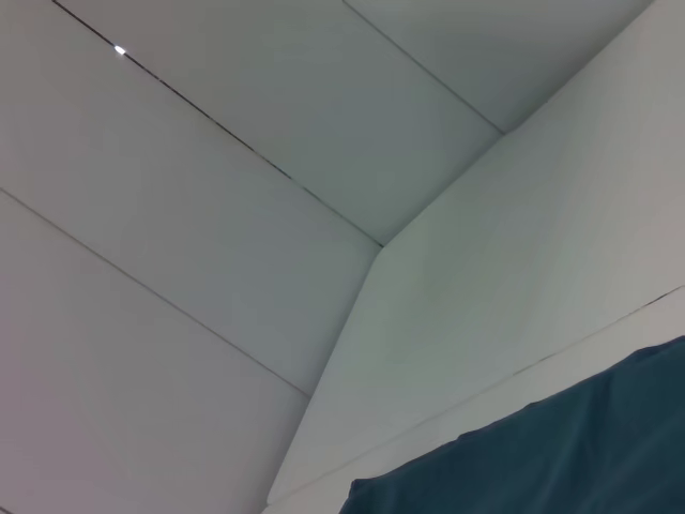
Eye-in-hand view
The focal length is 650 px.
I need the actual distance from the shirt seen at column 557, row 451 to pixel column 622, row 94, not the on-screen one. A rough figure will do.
19 inches
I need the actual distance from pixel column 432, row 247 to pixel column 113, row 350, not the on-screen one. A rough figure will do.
21 inches
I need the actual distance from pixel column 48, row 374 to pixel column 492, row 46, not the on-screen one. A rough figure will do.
33 inches
